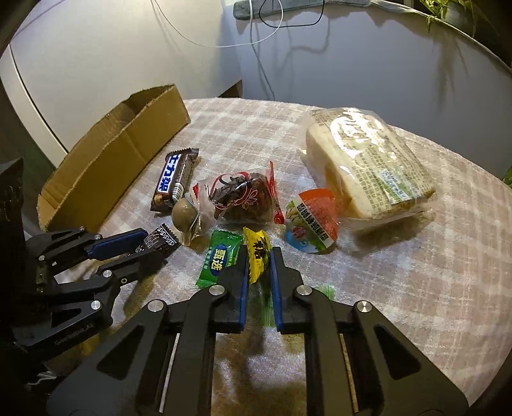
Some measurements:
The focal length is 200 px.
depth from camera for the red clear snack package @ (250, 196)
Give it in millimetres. 131 mm
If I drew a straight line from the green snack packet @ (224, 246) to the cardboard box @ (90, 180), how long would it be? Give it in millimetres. 161 mm
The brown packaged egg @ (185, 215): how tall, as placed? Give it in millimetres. 26 mm
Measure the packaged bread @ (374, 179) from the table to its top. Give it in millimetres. 35 mm
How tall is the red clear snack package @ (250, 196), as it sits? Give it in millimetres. 33 mm
